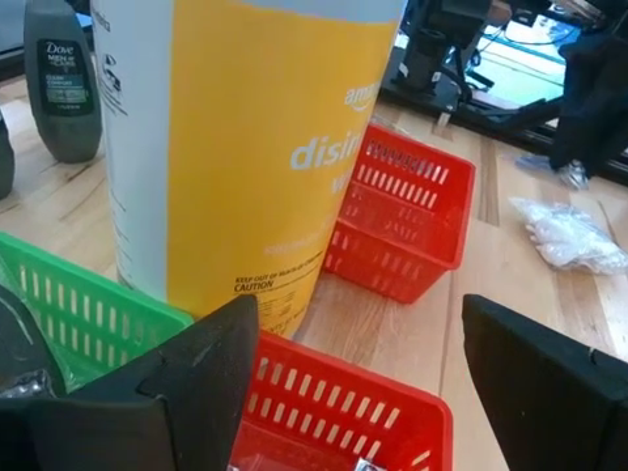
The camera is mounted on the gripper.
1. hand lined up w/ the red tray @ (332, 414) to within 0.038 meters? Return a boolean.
False
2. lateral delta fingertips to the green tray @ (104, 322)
0.118 meters left.
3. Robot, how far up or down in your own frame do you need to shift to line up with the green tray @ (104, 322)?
0.051 meters down.
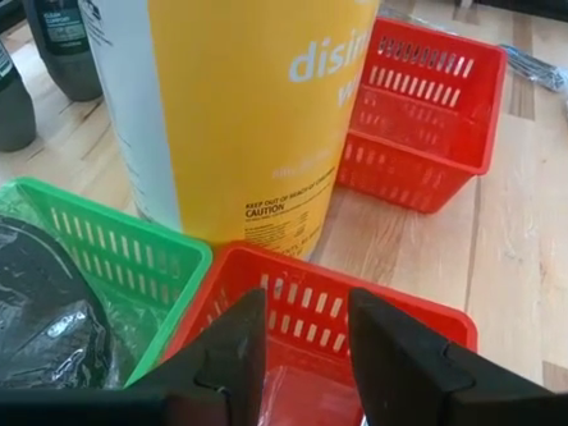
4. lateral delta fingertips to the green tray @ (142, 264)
0.079 meters left.
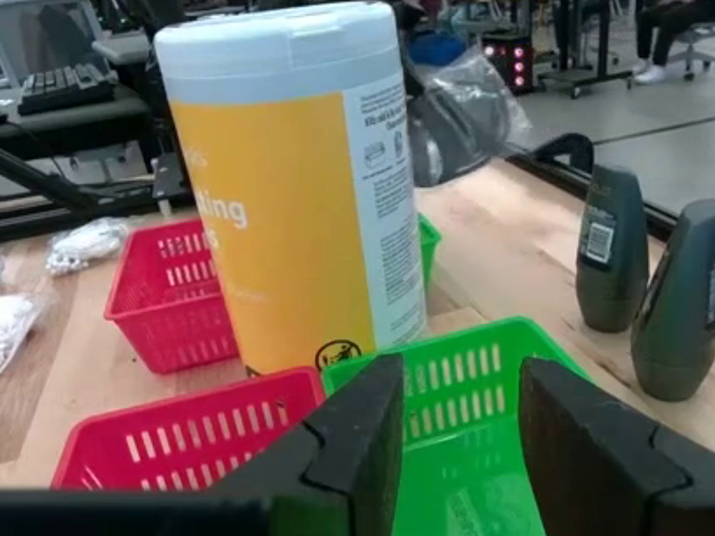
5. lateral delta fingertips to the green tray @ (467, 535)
0.015 meters right.
